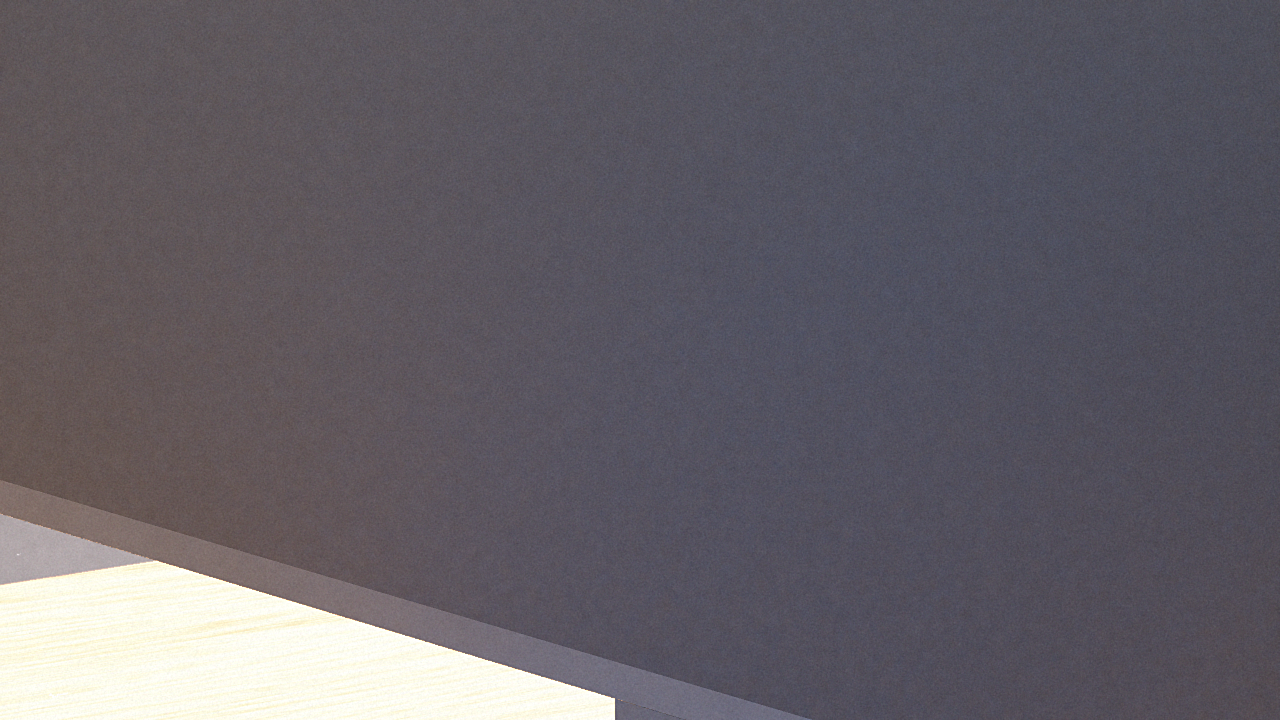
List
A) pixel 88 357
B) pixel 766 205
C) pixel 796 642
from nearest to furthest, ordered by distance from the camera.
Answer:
pixel 766 205, pixel 796 642, pixel 88 357

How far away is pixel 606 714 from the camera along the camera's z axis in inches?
31.82

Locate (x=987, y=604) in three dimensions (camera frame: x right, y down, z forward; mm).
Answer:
(73, 52, 552)

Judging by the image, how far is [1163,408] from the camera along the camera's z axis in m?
0.513

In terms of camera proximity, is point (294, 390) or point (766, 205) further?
point (294, 390)

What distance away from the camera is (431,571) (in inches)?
24.26

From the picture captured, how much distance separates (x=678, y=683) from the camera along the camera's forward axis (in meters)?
0.600

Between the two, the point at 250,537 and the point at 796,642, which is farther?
the point at 250,537

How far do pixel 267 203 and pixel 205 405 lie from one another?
0.203 ft

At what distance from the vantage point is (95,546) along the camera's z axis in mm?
2053

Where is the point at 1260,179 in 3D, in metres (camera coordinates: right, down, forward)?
(0.114, -0.033, 0.482)

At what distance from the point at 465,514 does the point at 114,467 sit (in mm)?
99

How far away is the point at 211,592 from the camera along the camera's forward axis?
2.822 ft

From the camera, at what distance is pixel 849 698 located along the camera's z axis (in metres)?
0.580

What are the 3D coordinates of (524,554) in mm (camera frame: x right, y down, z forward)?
(-27, 45, 601)

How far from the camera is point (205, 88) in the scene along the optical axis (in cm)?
57.9

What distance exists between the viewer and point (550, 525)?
59.4 centimetres

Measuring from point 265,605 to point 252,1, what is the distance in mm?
334

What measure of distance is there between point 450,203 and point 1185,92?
0.540 ft

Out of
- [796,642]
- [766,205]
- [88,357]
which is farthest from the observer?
[88,357]

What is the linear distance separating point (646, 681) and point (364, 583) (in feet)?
0.244
